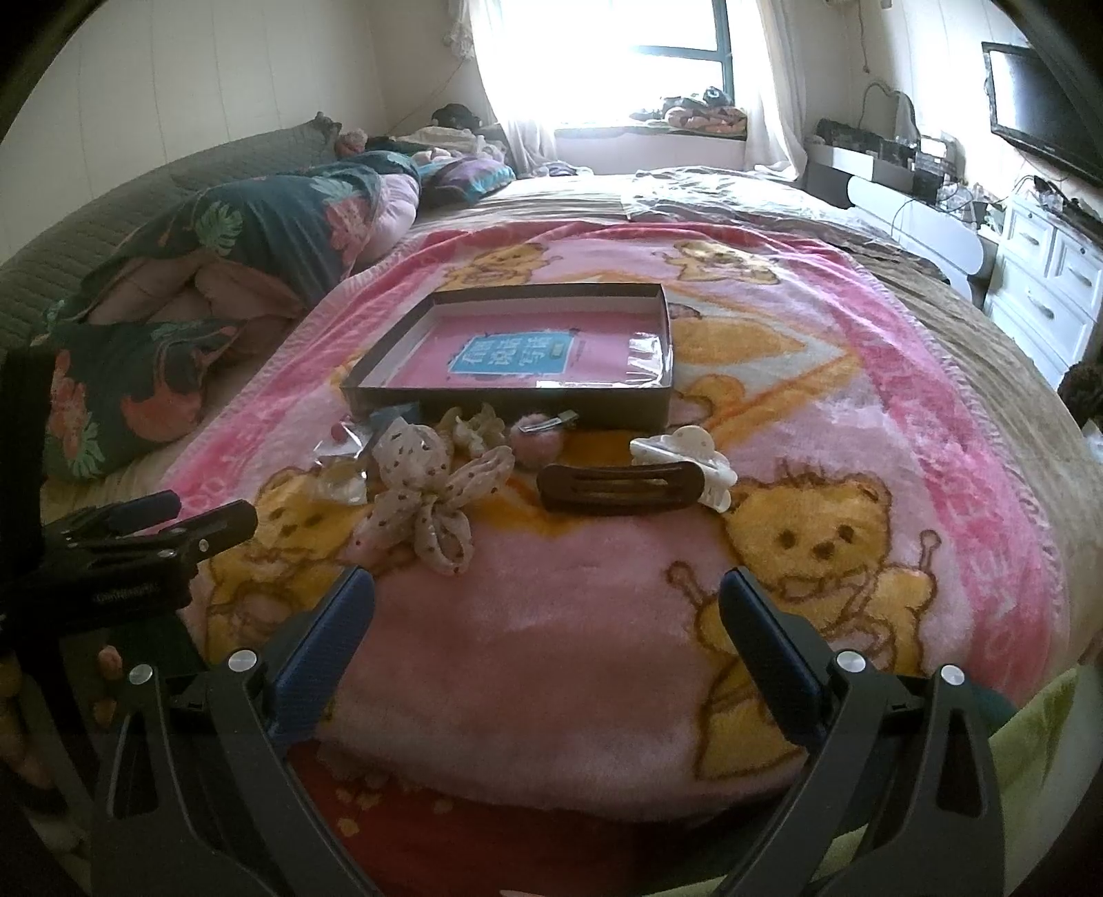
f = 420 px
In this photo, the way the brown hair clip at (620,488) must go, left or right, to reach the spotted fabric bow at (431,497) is left.
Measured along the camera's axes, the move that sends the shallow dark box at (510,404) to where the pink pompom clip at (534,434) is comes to 2.0 centimeters to the right, 2.5 centimeters down and 3.8 centimeters back.
